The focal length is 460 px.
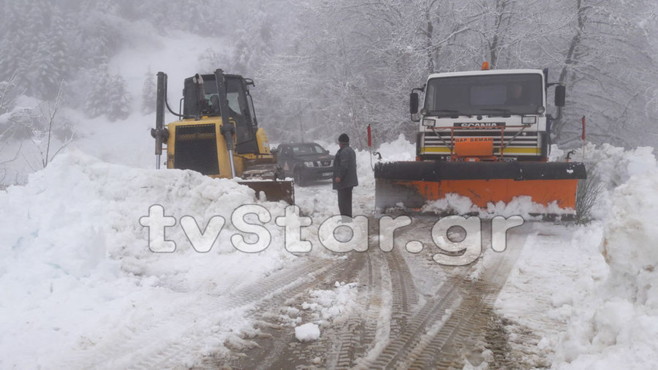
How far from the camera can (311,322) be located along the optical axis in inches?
149

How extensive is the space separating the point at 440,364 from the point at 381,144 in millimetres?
19645

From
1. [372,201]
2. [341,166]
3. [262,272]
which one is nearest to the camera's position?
[262,272]

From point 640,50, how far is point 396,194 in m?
17.9

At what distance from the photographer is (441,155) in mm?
8484

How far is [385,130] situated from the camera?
2183 centimetres

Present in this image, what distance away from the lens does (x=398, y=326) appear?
3656 millimetres

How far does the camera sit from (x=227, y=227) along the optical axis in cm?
640

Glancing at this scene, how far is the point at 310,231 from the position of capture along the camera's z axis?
6910mm

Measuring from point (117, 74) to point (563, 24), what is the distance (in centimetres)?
6190

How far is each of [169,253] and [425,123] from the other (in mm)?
5184

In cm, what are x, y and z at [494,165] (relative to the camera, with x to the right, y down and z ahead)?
(265, -31, 732)

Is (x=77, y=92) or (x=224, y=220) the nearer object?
(x=224, y=220)

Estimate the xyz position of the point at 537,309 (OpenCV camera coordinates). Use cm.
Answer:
(177, 107, 390)

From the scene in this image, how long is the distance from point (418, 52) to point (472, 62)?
248 centimetres

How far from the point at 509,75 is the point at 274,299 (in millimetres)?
6420

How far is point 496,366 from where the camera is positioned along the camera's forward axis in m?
2.99

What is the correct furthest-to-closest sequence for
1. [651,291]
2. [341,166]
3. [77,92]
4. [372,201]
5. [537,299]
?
[77,92] → [372,201] → [341,166] → [537,299] → [651,291]

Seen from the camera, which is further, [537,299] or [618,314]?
[537,299]

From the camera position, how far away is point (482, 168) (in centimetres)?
736

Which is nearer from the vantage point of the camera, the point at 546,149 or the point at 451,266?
the point at 451,266

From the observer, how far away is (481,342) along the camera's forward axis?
3.34 m

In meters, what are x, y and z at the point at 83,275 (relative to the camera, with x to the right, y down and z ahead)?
(-2.32, 0.86, 4.32)
